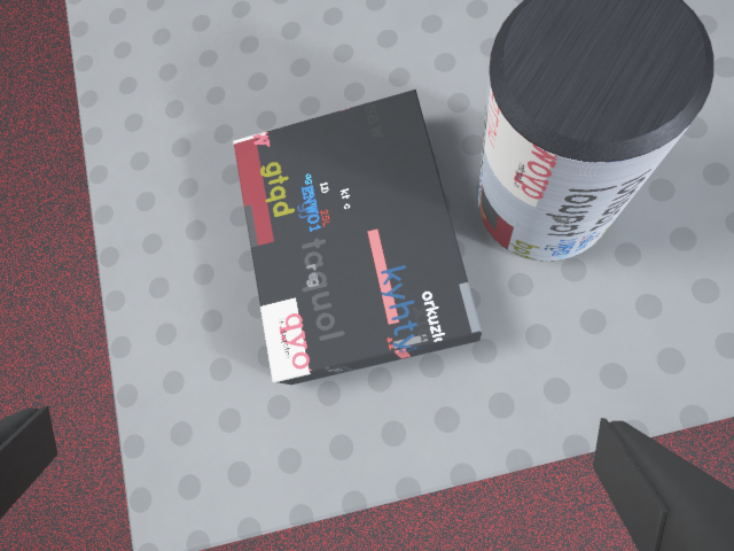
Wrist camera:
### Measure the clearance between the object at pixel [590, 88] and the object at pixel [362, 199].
0.017 meters

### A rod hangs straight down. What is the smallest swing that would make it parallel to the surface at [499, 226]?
0°

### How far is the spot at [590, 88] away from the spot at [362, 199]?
0.124 meters

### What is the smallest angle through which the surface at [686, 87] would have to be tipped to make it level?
0°

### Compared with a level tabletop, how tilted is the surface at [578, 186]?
90°

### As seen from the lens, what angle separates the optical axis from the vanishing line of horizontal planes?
73°

